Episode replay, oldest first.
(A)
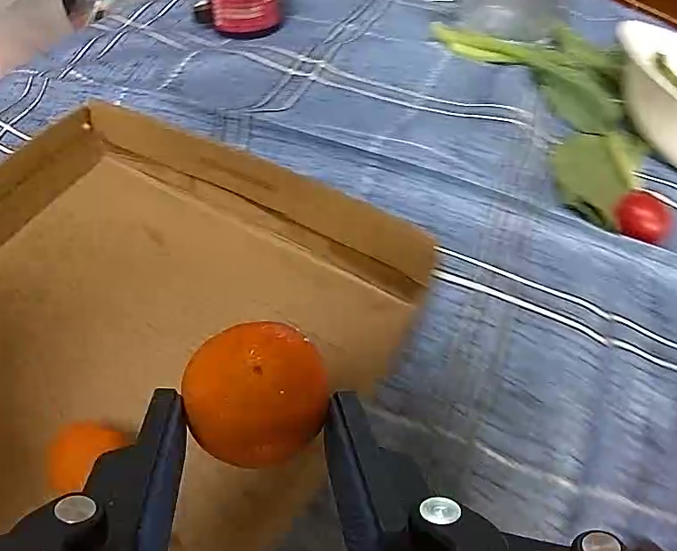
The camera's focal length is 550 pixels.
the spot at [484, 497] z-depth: 18.3 cm
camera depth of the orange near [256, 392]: 10.5 cm
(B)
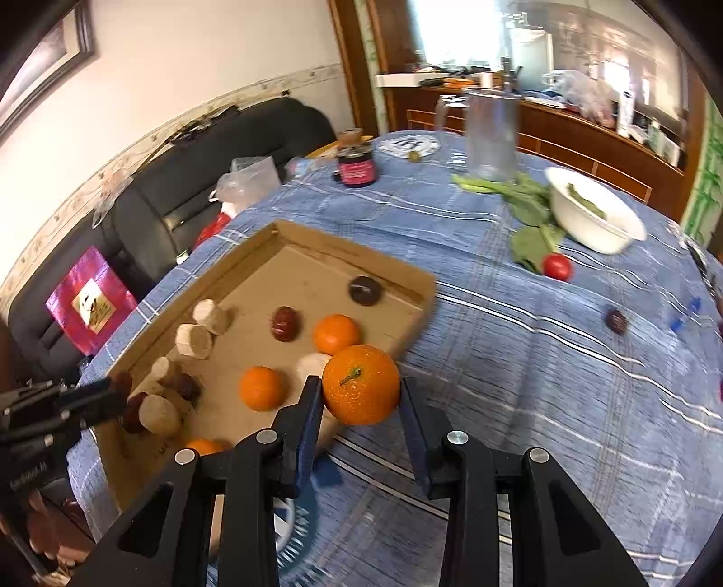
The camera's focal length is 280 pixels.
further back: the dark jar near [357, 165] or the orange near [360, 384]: The dark jar
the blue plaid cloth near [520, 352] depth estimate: 18.4 cm
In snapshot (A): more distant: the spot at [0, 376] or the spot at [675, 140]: The spot at [675, 140]
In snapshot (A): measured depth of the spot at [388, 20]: 40.4 cm
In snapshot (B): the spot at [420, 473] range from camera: 7.2 cm
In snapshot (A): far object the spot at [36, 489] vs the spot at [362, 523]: The spot at [36, 489]
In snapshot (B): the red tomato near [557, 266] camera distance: 20.7 cm
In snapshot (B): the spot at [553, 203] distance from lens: 25.6 cm
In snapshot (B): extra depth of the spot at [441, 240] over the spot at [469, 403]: 8.8 cm
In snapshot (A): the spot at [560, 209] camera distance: 26.8 cm
